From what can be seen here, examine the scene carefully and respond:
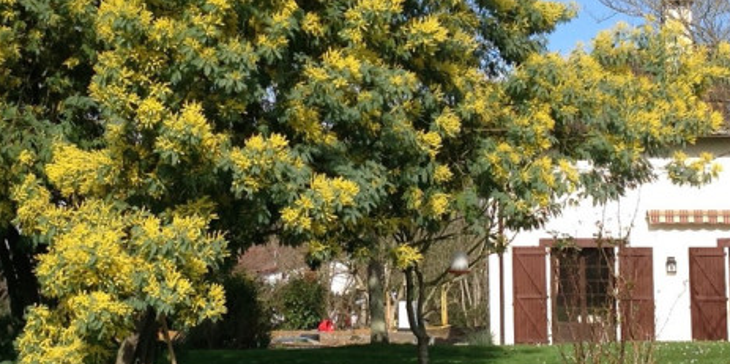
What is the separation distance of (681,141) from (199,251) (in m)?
4.98

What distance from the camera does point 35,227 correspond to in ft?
34.3

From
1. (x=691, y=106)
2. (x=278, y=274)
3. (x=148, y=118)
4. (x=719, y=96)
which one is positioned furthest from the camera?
(x=278, y=274)

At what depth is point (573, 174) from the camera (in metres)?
10.9

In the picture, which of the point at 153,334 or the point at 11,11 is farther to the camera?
the point at 153,334

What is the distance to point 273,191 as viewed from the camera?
375 inches

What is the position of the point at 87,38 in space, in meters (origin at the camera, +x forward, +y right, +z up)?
(10.85, -2.55, 1.32)

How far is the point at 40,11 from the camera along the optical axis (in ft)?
35.5

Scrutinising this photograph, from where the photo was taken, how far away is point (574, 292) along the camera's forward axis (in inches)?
380

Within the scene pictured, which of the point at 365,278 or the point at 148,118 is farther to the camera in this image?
the point at 365,278

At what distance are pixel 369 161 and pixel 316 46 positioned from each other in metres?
1.11

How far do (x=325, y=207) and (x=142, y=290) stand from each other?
1.57 meters

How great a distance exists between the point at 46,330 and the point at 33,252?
2393mm

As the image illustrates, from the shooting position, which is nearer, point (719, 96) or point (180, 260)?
point (180, 260)

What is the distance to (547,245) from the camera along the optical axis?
22.8 metres

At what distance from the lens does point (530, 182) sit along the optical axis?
35.6ft

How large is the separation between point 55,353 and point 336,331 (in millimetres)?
24124

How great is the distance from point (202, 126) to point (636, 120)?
4305 millimetres

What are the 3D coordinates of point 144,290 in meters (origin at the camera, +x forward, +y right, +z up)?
(9.16, -1.69, -0.83)

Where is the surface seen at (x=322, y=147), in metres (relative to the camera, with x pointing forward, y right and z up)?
(10.26, -0.37, 0.30)

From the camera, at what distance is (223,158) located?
30.7ft

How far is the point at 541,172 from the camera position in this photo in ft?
35.4

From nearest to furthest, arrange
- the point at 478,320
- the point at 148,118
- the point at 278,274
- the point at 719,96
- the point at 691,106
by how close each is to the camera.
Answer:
the point at 148,118 → the point at 691,106 → the point at 719,96 → the point at 478,320 → the point at 278,274
